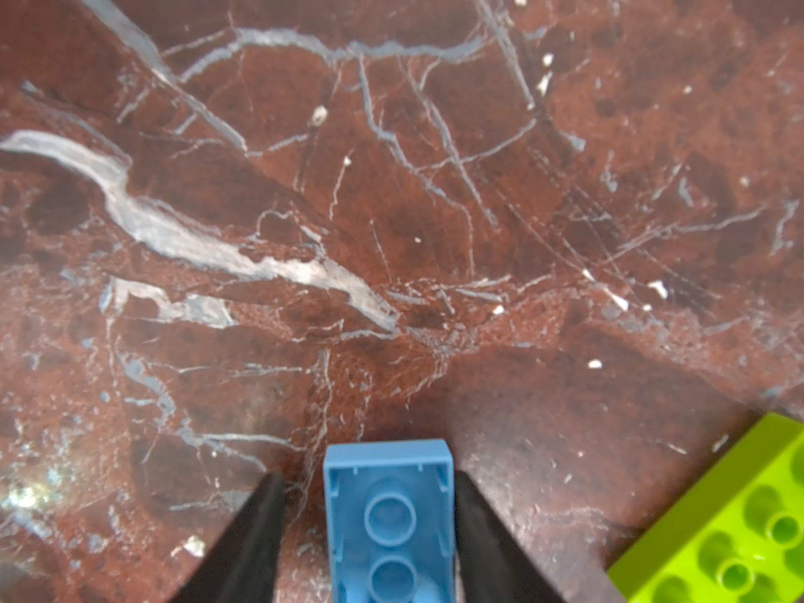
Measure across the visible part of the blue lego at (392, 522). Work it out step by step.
Actual span ≈ 3.1 cm
Opposite edges: (327, 525), (453, 520)
Apparent span = √((453 − 327)² + (525 − 520)²) = 126 px
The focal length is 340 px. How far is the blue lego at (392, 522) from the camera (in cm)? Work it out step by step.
Distance from the camera = focal length × actual span ÷ apparent span = 340 × 3.1 ÷ 126 = 8.4 cm
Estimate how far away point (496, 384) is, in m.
0.10
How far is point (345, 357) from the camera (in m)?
0.09
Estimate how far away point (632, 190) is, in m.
0.09
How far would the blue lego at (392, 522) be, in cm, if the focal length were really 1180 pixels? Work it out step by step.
Distance from the camera = focal length × actual span ÷ apparent span = 1180 × 3.1 ÷ 126 = 29.0 cm
